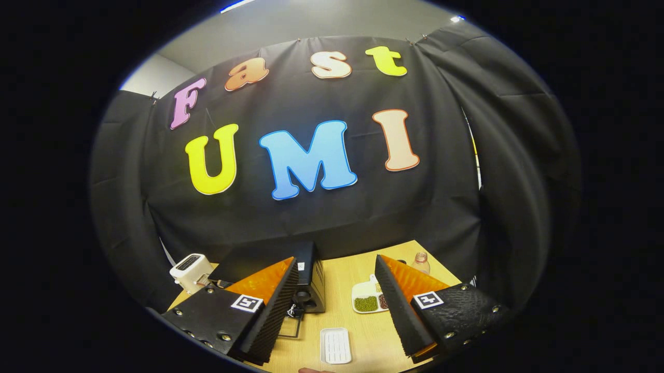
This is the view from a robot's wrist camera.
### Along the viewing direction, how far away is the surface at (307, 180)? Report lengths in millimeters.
About 627 millimeters.

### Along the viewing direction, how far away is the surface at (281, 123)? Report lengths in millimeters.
About 580 millimeters.

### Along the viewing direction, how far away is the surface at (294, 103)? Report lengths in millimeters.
About 570 millimeters.

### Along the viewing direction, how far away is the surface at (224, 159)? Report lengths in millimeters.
About 573 millimeters.

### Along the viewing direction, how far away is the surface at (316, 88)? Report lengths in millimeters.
About 566 millimeters.

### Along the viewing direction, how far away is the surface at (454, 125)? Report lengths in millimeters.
About 566 millimeters.

